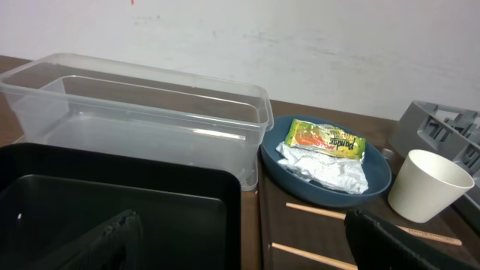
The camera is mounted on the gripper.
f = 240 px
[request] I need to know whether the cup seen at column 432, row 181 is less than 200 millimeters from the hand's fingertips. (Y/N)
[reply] N.
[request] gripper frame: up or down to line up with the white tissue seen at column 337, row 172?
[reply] Down.
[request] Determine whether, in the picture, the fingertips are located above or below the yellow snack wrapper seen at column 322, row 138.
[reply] Below.
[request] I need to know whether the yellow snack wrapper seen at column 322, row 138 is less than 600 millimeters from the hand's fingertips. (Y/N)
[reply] Y.
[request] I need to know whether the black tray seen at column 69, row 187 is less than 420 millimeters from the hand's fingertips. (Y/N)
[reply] Y.
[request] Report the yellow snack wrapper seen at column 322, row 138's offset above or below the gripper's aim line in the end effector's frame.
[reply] Down 126 millimeters.
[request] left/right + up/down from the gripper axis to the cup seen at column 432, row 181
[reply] Right 238 millimeters, down 112 millimeters.
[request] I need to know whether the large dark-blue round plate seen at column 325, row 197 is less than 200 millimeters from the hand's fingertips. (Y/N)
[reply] N.
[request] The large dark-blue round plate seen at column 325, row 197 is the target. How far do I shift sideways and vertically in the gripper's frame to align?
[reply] Right 107 millimeters, down 134 millimeters.
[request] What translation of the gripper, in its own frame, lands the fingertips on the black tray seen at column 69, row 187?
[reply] Left 207 millimeters, down 111 millimeters, forward 161 millimeters.
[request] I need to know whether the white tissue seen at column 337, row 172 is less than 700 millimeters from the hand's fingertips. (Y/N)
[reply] Y.
